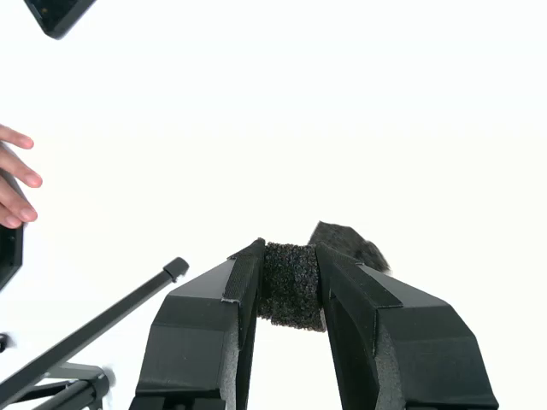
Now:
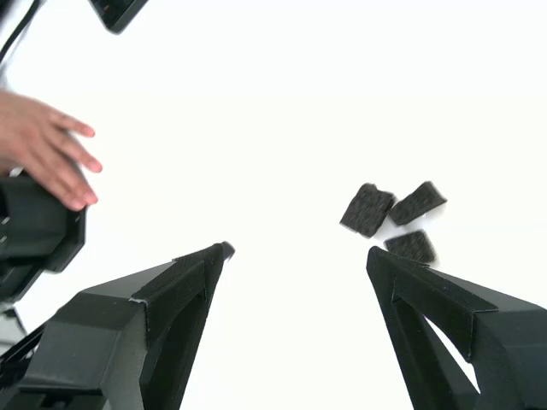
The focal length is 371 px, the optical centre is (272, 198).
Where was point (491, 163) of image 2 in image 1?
[438, 180]
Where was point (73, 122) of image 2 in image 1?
[7, 133]
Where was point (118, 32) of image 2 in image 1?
[59, 37]
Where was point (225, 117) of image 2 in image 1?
[177, 130]
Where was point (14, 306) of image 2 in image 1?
out of view
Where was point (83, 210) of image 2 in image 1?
[20, 228]
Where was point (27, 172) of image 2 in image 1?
out of view
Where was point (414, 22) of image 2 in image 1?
[364, 41]
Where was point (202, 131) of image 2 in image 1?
[153, 144]
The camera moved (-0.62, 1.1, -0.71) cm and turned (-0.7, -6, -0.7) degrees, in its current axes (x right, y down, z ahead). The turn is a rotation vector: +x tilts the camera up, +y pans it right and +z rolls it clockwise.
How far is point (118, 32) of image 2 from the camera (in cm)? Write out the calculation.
Same point in image 1: (59, 37)
Lens distortion: small
Without the rotation = (59, 37) rotated by (0.7, 6, 0.7) degrees = (109, 38)
Parallax in x = 109 - 118 = -9 px, too small to triangulate
Depth ≈ 43.9 cm
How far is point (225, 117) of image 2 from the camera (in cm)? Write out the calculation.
Same point in image 1: (177, 130)
Lens distortion: small
Without the rotation = (177, 130) rotated by (0.7, 6, 0.7) degrees = (218, 126)
Parallax in y = 126 - 117 = 9 px, too small to triangulate
Depth ≈ 38.6 cm
